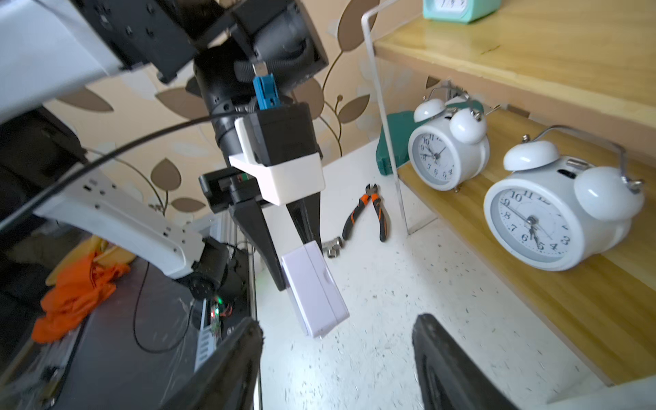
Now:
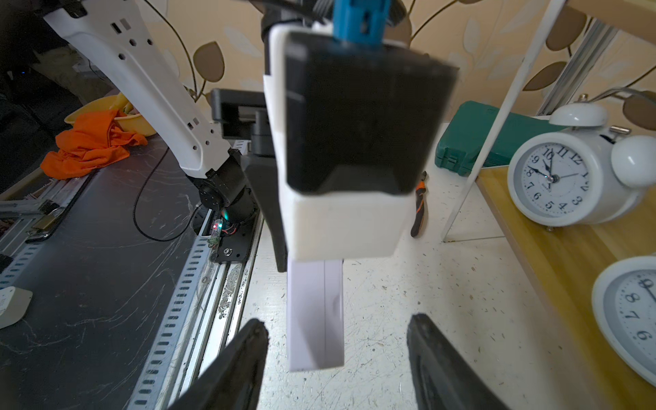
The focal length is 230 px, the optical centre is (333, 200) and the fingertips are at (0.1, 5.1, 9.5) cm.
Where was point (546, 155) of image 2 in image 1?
[425, 142]
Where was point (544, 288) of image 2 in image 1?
[464, 236]
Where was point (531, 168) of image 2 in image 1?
[422, 154]
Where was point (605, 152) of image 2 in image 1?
[447, 128]
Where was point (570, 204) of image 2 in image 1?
[453, 168]
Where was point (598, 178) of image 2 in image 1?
[451, 146]
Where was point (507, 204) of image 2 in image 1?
[423, 186]
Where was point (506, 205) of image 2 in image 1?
[422, 186]
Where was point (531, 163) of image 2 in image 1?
[421, 151]
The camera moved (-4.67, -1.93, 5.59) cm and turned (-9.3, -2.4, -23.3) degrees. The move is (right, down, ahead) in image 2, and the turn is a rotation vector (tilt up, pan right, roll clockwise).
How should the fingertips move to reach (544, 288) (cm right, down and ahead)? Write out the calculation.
Match in image 1: (464, 236)
Lens distortion: small
Without the rotation = (464, 236) rotated by (9.3, 2.4, 23.3) degrees = (455, 250)
Disparity in x = 455 − 544 = -89 px
Pixels from centre = 455 − 333 = 122 px
Depth = (focal length × move right − pixels from centre × move ahead) ÷ disparity = (230 × (-4.67) − 122 × 5.59) ÷ (-89) = (-1074.1 − 681.98) ÷ (-89) = -1756.08 ÷ (-89) = 19.7 cm
Right of the camera ≈ 18.1 cm
Down from the camera ≈ 7.1 cm
Offset = (right, down, depth) − fingertips = (18.1, 7.1, 19.7) − (0.1, 5.1, 9.5) = (18.0, 2.0, 10.2) cm
Would the fingertips close on that exact spot? no
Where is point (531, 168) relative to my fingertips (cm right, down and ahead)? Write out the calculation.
Match in image 1: (422, 154)
Lens distortion: small
Without the rotation = (422, 154) rotated by (9.3, 2.4, 23.3) degrees = (456, 157)
Disparity in x = 456 − 531 = -75 px
Pixels from centre = 456 − 333 = 123 px
Depth = (focal length × move right − pixels from centre × move ahead) ÷ disparity = (230 × (-4.67) − 123 × 5.59) ÷ (-75) = (-1074.1 − 687.57) ÷ (-75) = -1761.67 ÷ (-75) = 23.5 cm
Right of the camera ≈ 20.2 cm
Down from the camera ≈ -3.1 cm
Offset = (right, down, depth) − fingertips = (20.2, -3.1, 23.5) − (0.1, 5.1, 9.5) = (20.1, -8.2, 14.0) cm
Would the fingertips close on that exact spot? no
